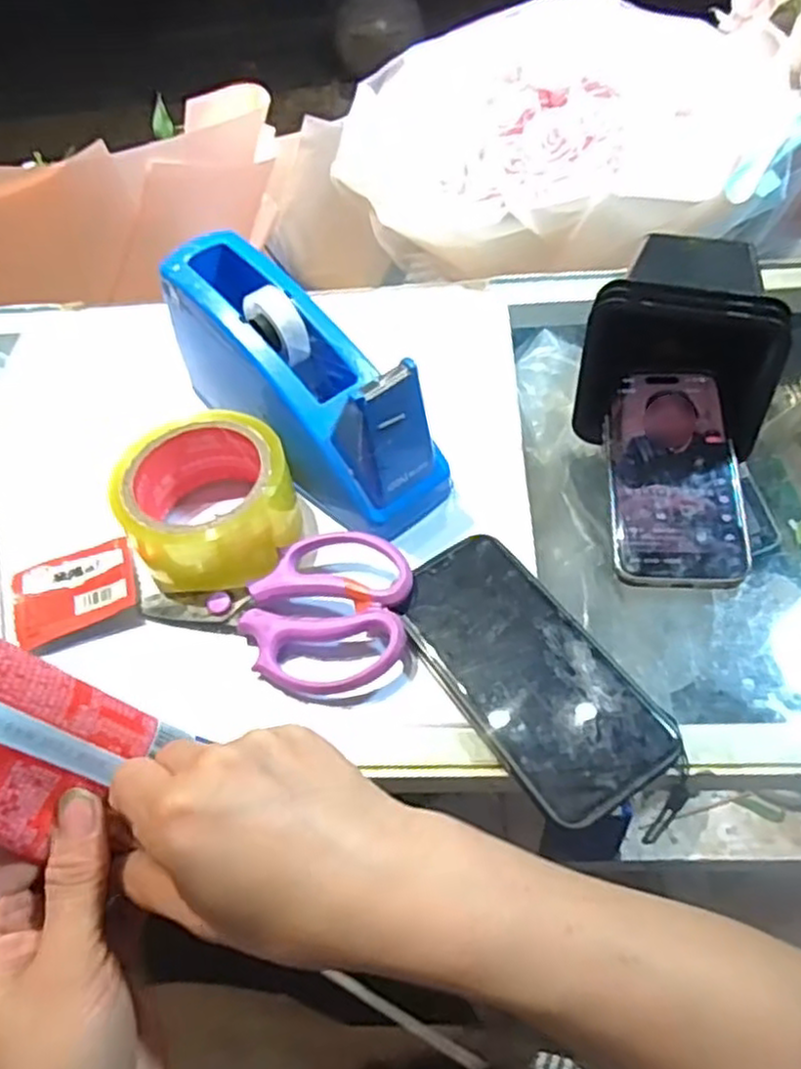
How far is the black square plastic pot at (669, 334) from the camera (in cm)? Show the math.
Opposite edges: (739, 242), (739, 461)
Physical size across the view ≈ 13.7 cm
Size in the image = 461 - 242 = 219 px
Focal length ≈ 730 px
Depth = focal length × physical size / size in the image = 730 × 13.7 / 219 = 45.7 cm
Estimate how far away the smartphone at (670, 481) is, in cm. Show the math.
Opposite edges: (670, 374), (685, 587)
Physical size across the view ≈ 12.5 cm
Size in the image = √((685 - 670)² + (587 - 374)²) = 214 px
Depth = focal length × physical size / size in the image = 730 × 12.5 / 214 = 42.6 cm
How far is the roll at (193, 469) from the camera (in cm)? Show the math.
Opposite edges: (108, 503), (300, 503)
Physical size across the view ≈ 11.5 cm
Size in the image = 300 - 108 = 192 px
Depth = focal length × physical size / size in the image = 730 × 11.5 / 192 = 43.7 cm
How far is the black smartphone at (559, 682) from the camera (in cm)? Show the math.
Opposite edges: (432, 558), (634, 797)
Physical size across the view ≈ 16.1 cm
Size in the image = √((634 - 432)² + (797 - 558)²) = 313 px
Depth = focal length × physical size / size in the image = 730 × 16.1 / 313 = 37.5 cm
